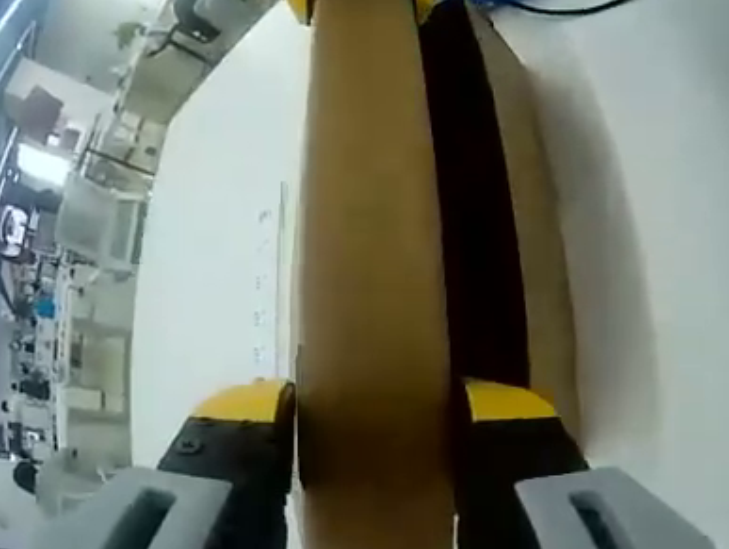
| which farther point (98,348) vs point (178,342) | point (98,348) |
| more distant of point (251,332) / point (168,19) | point (168,19) |
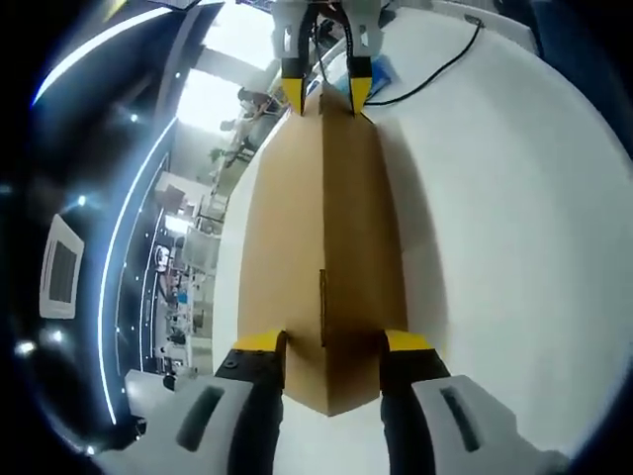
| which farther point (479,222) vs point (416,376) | point (479,222) |
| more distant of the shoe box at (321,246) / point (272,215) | point (272,215) |
